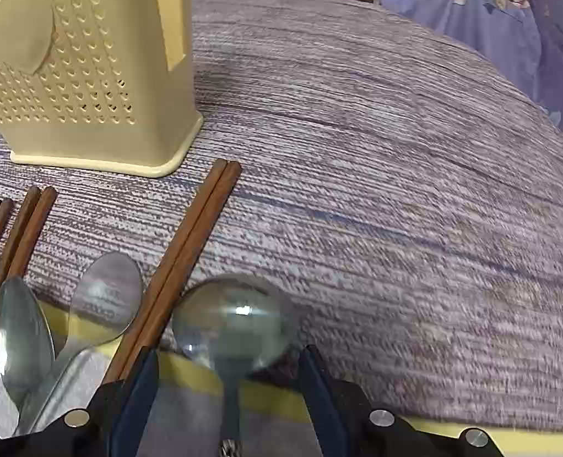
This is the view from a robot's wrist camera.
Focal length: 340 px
Is the spot at x=308, y=228 or is the spot at x=220, y=155 the farther one from the camera? the spot at x=220, y=155
is the spot at x=248, y=17 more distant from the lens than the spot at x=72, y=263
True or false? true
how far away is the spot at x=248, y=17 from the spot at x=170, y=168
[millimeters] about 269 mm
Distance of the spot at x=210, y=132 from the lens in millimeters? about 199 mm
Using depth, how far is the spot at x=220, y=155 from the spot at x=308, y=228 in millimeters? about 67 mm
Say the depth of the spot at x=176, y=156. [millimeters] about 177 mm
What's the z-distance of the spot at x=170, y=168 from the camera in millimeters? about 173 mm
